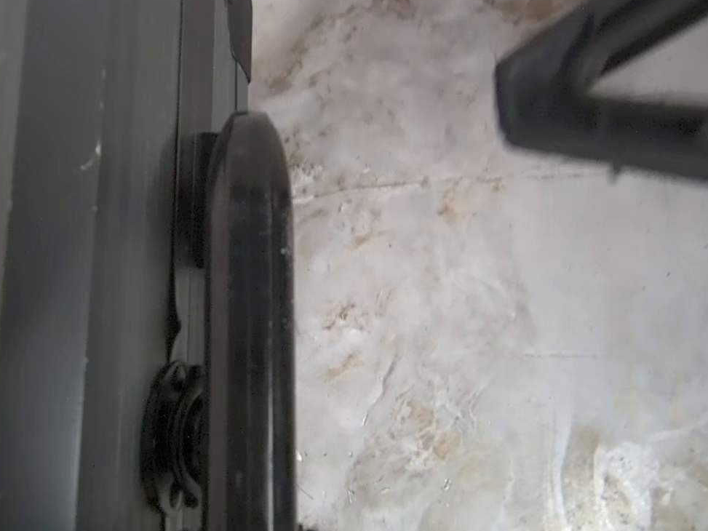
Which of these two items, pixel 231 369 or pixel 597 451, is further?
pixel 597 451

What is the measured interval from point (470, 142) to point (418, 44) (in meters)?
0.05

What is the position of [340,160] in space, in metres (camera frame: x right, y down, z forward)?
(-0.008, -0.044, 0.229)

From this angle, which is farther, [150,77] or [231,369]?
[150,77]

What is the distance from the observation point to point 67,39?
85 millimetres

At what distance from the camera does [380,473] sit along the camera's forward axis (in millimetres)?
207

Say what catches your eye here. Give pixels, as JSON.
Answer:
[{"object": "black handle", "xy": [252, 316]}]

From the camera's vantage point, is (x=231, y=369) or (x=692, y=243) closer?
(x=231, y=369)

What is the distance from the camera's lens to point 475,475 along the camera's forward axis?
0.21m

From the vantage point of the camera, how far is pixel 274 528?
6.8 centimetres

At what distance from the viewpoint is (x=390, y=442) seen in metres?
0.21

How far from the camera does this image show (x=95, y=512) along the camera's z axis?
7.3 cm

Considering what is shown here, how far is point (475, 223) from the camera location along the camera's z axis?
22.8cm

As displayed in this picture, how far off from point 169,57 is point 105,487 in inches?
3.43

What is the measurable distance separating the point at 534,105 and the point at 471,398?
0.459 ft

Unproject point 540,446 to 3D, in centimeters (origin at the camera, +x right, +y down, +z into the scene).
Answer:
(7.1, 6.8, 21.4)

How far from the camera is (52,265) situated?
2.98 inches

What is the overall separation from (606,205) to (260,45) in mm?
167
